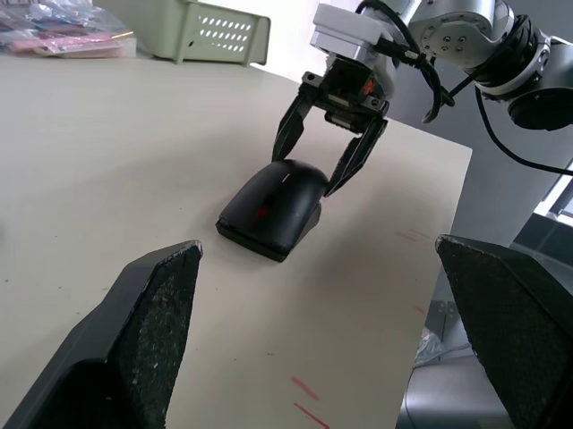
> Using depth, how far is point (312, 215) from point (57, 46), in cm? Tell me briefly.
~50.8 cm
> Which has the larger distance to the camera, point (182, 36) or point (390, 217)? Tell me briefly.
Probably point (182, 36).
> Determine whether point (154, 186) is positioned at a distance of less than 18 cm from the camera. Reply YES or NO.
NO
